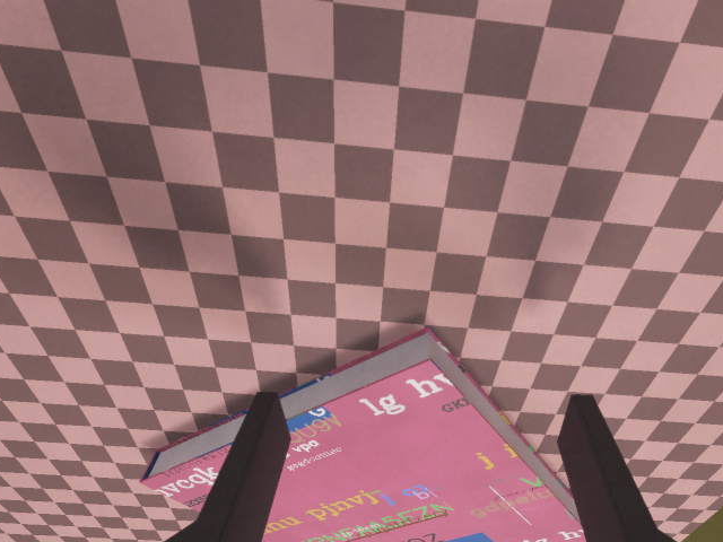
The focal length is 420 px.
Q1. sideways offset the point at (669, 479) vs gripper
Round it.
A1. Right 0.14 meters

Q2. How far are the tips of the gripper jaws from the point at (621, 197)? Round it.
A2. Approx. 0.09 meters

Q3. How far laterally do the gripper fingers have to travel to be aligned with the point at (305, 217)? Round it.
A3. Left 0.04 meters

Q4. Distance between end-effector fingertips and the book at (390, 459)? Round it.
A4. Approx. 0.07 meters

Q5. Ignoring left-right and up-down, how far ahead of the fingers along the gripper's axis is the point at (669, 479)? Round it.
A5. Approx. 0.05 meters

